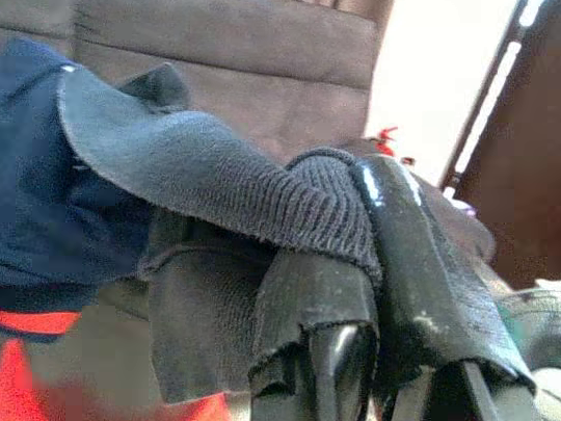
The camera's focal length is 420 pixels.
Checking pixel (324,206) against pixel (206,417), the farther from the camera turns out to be pixel (206,417).
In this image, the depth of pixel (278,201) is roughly 2.6 inches.
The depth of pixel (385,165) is 3.2 inches.
